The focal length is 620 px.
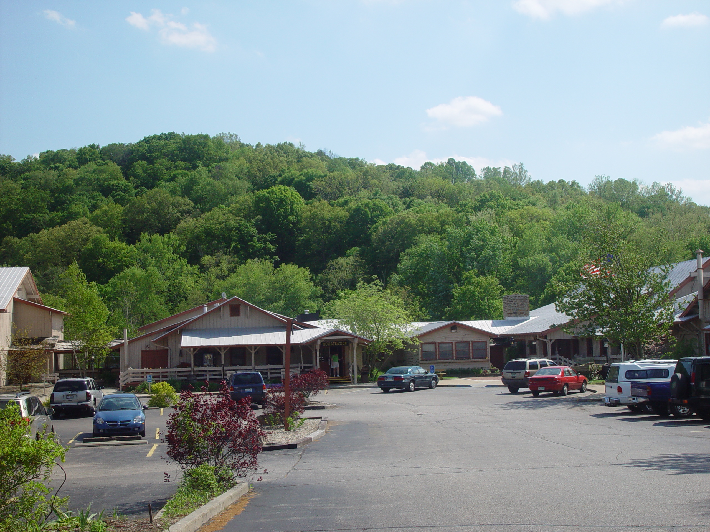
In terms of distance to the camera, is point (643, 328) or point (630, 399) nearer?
point (630, 399)

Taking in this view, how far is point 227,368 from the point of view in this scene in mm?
41812

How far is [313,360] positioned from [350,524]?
124 ft

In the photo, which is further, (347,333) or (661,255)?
(347,333)

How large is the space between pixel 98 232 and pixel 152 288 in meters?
13.1

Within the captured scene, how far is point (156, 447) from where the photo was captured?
16.7 m

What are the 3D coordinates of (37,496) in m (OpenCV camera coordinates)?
(-3.18, 2.31, 6.18)

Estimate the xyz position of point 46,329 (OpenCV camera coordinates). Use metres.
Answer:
(-21.77, 4.51, 43.66)

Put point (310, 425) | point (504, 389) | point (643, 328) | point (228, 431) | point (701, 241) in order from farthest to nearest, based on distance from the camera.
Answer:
point (701, 241), point (504, 389), point (643, 328), point (310, 425), point (228, 431)

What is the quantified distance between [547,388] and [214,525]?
23.6m

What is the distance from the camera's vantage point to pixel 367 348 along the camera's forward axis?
4541 cm

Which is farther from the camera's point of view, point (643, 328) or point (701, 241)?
point (701, 241)

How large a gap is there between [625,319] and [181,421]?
74.1ft

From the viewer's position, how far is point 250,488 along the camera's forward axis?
995cm

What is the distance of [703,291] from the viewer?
32062 millimetres

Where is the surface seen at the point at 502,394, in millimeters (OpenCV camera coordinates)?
(7454, 6490, 31141)

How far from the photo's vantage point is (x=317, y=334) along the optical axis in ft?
143

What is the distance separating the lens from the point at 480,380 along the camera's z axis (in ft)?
140

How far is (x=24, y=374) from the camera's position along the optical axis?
36.5 meters

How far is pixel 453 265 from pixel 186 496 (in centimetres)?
6469

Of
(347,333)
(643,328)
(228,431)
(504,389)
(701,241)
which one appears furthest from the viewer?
(701,241)

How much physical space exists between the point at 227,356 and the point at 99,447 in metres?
27.1

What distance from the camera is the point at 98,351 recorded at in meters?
42.2
